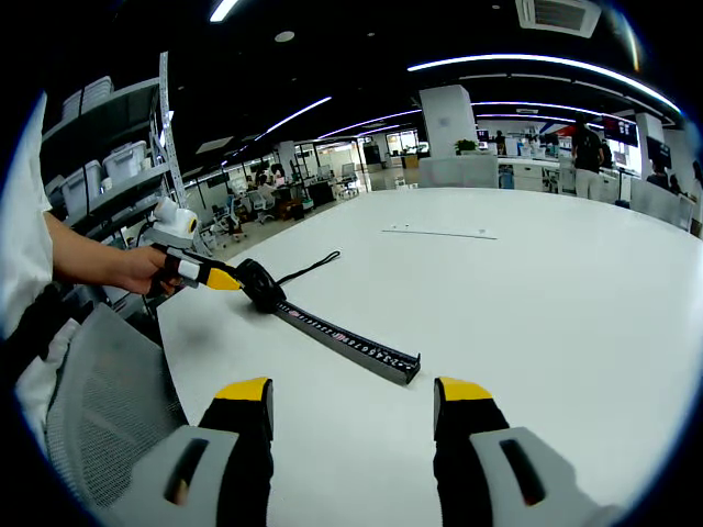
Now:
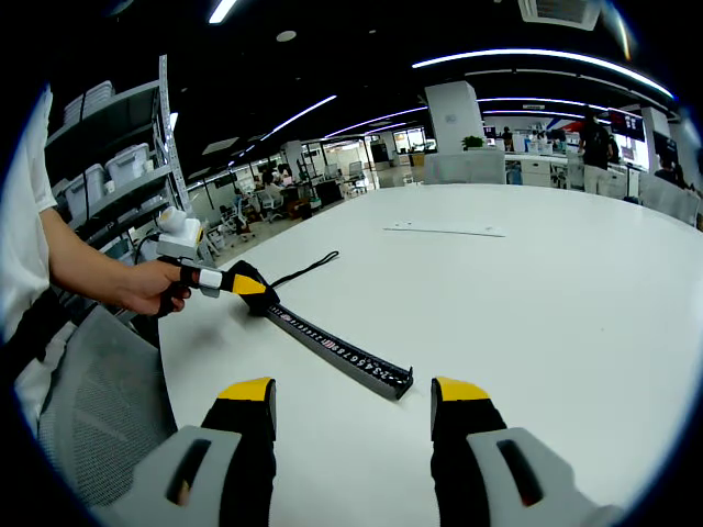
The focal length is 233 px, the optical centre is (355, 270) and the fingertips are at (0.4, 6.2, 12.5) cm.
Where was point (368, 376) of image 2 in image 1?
[379, 363]
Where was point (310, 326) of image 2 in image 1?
[319, 321]
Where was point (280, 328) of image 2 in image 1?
[288, 324]
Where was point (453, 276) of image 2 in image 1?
[451, 275]
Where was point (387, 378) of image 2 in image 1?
[396, 364]
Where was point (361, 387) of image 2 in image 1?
[371, 373]
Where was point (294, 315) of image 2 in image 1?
[302, 311]
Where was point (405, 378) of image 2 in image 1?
[414, 363]
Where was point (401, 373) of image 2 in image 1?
[410, 359]
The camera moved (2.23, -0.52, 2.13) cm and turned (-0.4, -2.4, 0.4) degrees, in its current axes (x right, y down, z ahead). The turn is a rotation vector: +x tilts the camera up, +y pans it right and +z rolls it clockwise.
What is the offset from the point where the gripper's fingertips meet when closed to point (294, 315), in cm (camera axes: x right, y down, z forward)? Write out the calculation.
In image 1: (302, 311)
Lens distortion: small
Corrected for the turn = (302, 311) rotated by (0.4, 2.4, -0.4) degrees = (313, 309)
Shift in x = 313 - 294 = 19 px
Pixels from centre = 313 - 355 = -42 px
Depth = (focal length * move right - pixels from centre * move ahead) / shift = (233 * 2.23 - (-42) * 2.13) / 19 = (519.59 - (-89.46)) / 19 = 609.05 / 19 = 32.1 cm
Right of the camera ~ -8.7 cm
Down from the camera ~ 6.4 cm
Offset = (right, down, depth) - fingertips = (-8.7, 6.4, 32.1) - (0.4, 6.2, 12.5) = (-9.1, 0.2, 19.6) cm
Is that point where the fingertips would close? no
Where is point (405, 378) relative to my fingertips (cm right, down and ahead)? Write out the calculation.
In image 1: (414, 363)
Lens distortion: small
Corrected for the turn = (414, 363) rotated by (0.4, 2.4, -0.4) degrees = (425, 362)
Shift in x = 425 - 405 = 20 px
Pixels from centre = 425 - 355 = 70 px
Depth = (focal length * move right - pixels from centre * move ahead) / shift = (233 * 2.23 - 70 * 2.13) / 20 = (519.59 - 149.1) / 20 = 370.49 / 20 = 18.5 cm
Right of the camera ~ 4.4 cm
Down from the camera ~ 9.3 cm
Offset = (right, down, depth) - fingertips = (4.4, 9.3, 18.5) - (0.4, 6.2, 12.5) = (4.0, 3.1, 6.0) cm
Is that point where the fingertips would close? no
